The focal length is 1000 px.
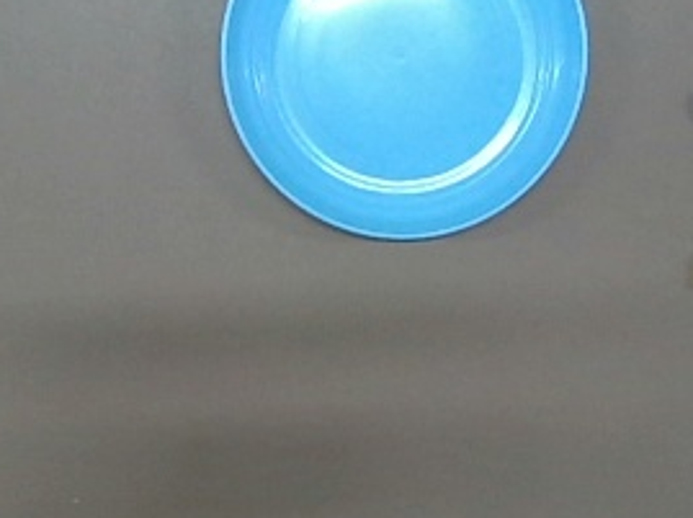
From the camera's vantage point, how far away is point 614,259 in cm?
58.3

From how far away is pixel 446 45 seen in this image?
54.9 cm

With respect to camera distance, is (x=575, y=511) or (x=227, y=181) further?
(x=575, y=511)

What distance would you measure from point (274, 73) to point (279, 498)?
249 millimetres

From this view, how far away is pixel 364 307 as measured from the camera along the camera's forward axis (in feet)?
1.902

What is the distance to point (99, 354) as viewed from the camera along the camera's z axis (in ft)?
1.892

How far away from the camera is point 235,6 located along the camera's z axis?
0.527 m

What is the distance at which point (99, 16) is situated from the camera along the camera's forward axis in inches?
21.44

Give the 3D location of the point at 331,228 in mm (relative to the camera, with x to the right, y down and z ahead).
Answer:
(-9, -18, 571)

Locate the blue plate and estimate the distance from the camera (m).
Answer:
[405, 55], 0.549 m

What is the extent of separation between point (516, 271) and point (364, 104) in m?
0.131

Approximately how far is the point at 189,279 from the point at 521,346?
0.646 feet

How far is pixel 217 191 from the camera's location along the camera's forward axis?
56.4 cm

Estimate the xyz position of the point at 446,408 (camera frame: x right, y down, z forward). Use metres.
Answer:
(0.059, 0.088, 0.592)

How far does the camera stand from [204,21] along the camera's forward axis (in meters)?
0.548

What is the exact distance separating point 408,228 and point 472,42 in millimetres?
108

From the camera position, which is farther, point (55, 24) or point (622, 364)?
point (622, 364)
